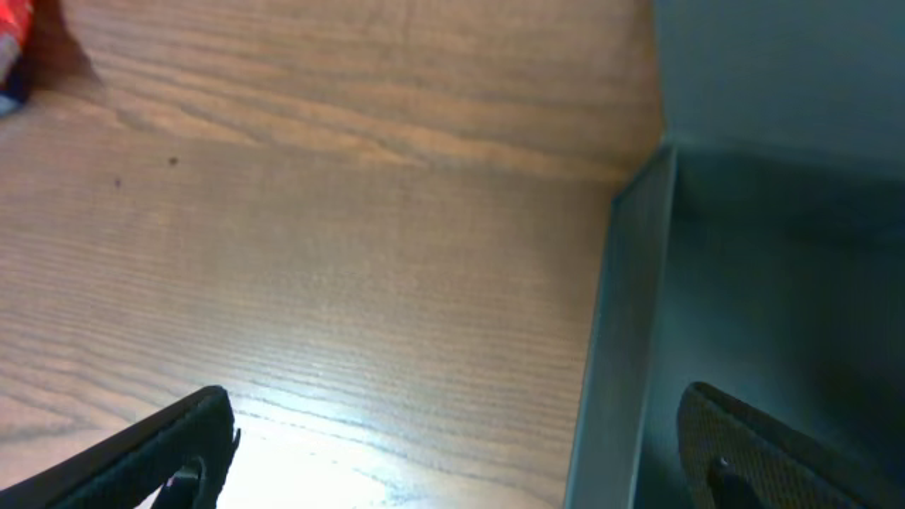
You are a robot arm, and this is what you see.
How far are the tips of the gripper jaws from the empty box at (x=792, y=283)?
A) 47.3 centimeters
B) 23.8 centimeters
B) 23.8 centimeters
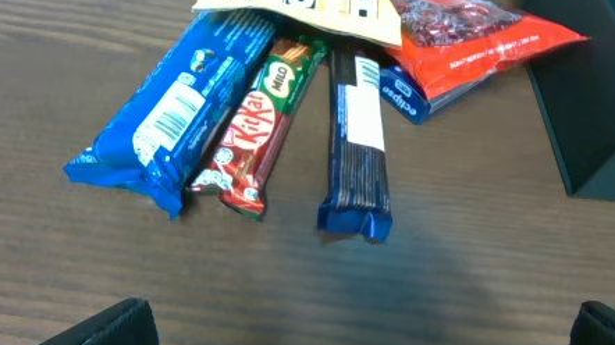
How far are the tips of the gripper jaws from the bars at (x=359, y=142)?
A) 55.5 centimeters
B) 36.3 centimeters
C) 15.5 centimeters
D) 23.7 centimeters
C) 15.5 centimeters
